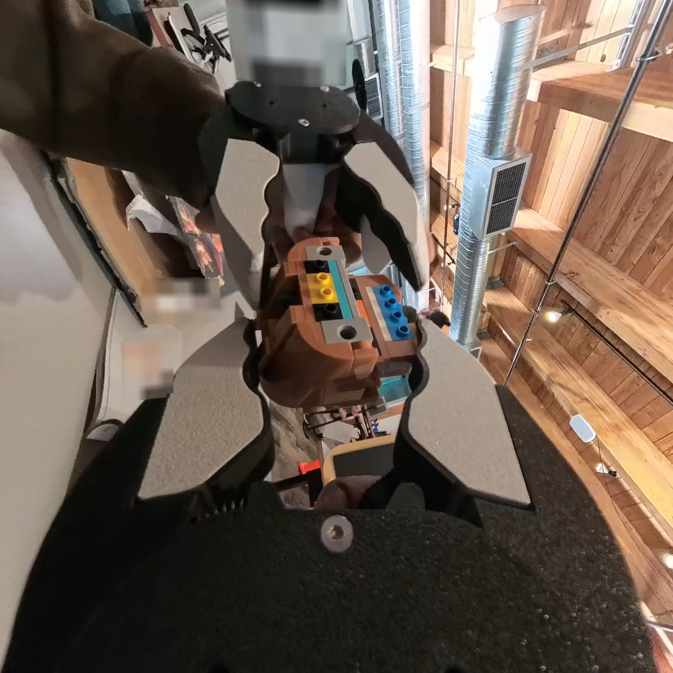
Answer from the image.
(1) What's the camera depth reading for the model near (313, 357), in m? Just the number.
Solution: 0.09
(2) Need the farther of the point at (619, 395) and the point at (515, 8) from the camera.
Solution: point at (619, 395)
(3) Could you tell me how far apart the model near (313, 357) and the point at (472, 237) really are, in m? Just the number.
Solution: 3.40
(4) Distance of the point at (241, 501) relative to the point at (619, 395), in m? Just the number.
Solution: 4.04
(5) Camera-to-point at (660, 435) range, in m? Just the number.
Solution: 2.56
